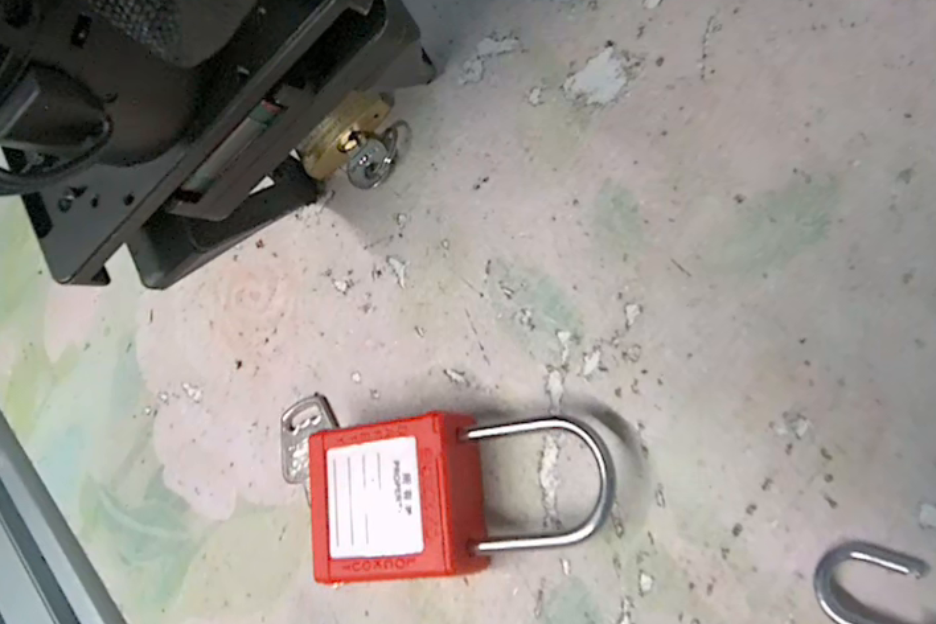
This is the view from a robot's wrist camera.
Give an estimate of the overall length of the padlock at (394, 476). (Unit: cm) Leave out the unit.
8.2
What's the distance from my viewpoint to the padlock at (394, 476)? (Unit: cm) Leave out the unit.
23.8
